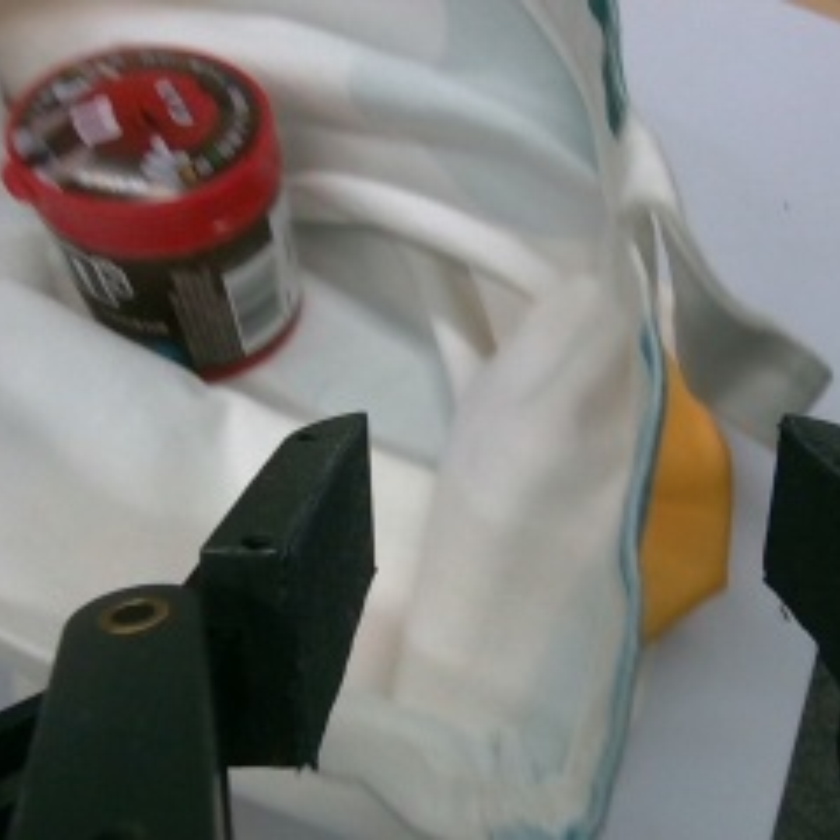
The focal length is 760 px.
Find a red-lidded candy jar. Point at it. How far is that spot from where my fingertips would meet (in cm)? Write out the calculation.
Where the fingertips would meet: at (566, 463), depth ≈ 11.2 cm
Red-lidded candy jar: at (159, 201), depth ≈ 17.8 cm
Ahead = object depth - fingertip depth = 17.8 - 11.2 = 6.6 cm
Right of the fingertips ≈ -9.0 cm
Down from the fingertips ≈ -5.8 cm
Total distance = √(ahead² + right² + down²) = √(6.6² + (-9.0)² + (-5.8)²) = 12.6 cm
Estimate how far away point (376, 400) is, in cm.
24.2
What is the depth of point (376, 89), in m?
0.236
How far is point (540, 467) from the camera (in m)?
0.175
